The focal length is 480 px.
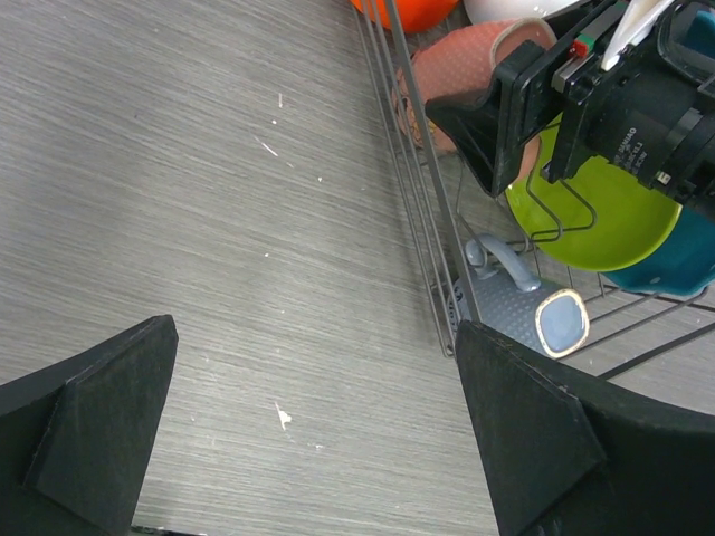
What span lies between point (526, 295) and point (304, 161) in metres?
0.190

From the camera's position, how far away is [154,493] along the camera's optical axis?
1.114ft

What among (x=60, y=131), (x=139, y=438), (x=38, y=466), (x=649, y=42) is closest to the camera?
(x=38, y=466)

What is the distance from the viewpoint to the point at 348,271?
0.390 m

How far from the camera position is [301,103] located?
37.4 centimetres

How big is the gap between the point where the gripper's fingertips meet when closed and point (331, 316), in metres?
0.238

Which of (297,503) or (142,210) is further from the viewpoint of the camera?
(297,503)

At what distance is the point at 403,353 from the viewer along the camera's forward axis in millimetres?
409

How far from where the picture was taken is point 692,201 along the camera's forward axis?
0.227 metres

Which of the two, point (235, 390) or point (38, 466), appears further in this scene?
point (235, 390)

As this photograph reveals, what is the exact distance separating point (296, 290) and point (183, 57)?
191 millimetres

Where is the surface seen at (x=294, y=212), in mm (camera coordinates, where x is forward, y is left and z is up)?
(373, 50, 43)

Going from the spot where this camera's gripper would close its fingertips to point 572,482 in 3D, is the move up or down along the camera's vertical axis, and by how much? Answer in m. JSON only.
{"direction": "down", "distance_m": 0.018}

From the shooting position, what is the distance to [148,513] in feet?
1.110

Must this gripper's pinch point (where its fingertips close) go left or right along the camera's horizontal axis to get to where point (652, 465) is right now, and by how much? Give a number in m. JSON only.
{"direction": "right", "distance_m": 0.052}

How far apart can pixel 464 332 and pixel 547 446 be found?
5.6cm

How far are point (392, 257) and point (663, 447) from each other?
0.342 m

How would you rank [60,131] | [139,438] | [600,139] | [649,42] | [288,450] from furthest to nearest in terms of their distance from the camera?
1. [288,450]
2. [60,131]
3. [600,139]
4. [649,42]
5. [139,438]

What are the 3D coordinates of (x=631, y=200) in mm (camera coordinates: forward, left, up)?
(348, -190, 47)

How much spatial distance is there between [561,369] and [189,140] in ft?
1.028

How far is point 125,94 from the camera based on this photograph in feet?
1.077

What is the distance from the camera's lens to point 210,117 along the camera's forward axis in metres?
0.349

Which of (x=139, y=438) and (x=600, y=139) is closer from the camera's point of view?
(x=139, y=438)

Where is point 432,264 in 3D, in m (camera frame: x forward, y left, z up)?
(0.406, -0.062, 0.003)

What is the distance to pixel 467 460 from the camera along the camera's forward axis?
1.418 feet

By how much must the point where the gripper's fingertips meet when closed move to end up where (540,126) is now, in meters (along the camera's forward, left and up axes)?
(0.104, -0.107, 0.091)

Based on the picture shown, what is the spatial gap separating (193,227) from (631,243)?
12.38 inches
